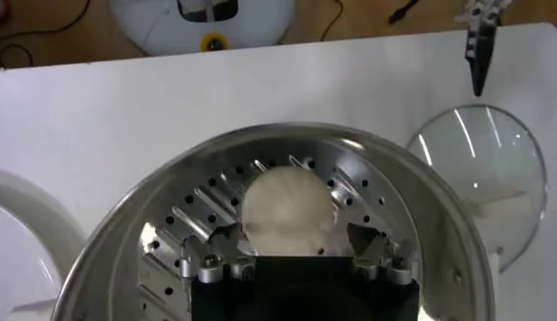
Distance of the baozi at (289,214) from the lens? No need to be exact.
Its depth is about 9 inches.

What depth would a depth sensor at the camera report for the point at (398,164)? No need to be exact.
Depth: 8 inches.

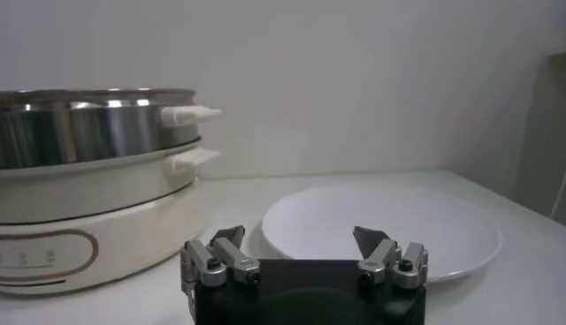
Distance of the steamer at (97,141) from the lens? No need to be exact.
Its depth is about 12 inches.

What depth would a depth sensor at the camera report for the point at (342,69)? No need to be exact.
Depth: 28 inches.

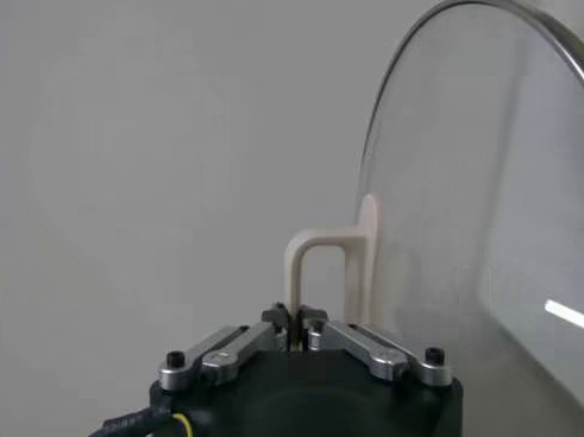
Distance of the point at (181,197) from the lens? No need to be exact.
Its depth is about 21 inches.

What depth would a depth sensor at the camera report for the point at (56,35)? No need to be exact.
Depth: 19 inches.

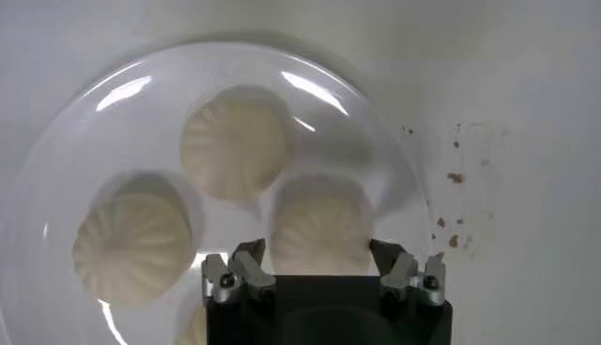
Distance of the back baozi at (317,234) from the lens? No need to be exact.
Its depth is about 9 inches.

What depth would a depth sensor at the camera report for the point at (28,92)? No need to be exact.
Depth: 9 inches.

